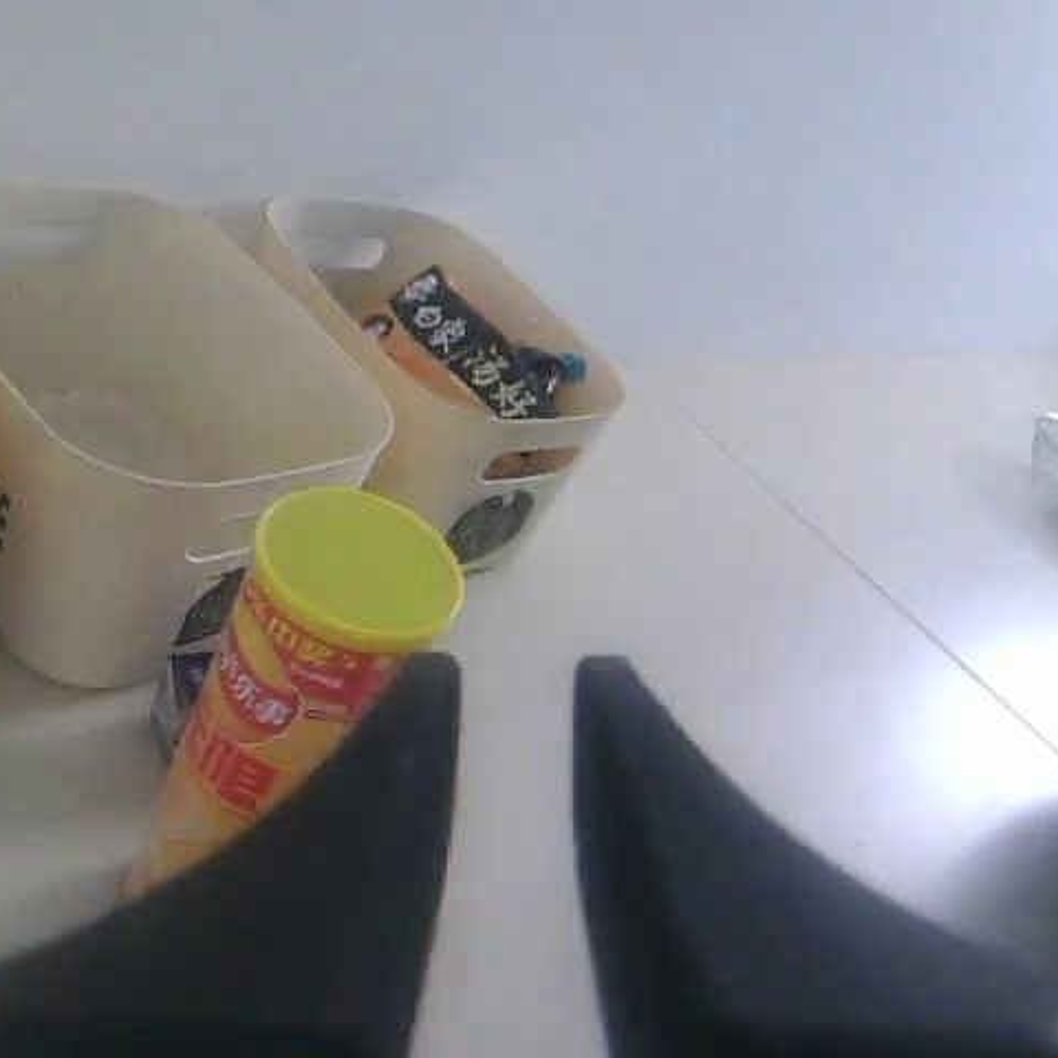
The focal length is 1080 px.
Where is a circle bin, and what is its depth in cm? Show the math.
Pixel: (433, 468)
Edges: (267, 219), (558, 489)
Apparent size = √((558 − 267)² + (489 − 219)²) = 397 px
Actual size ≈ 24.5 cm
Depth = focal length × actual size / apparent size = 1080 × 24.5 / 397 = 66.6 cm
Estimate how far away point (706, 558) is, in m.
0.851
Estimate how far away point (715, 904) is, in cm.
6.8
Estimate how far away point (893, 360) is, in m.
1.430
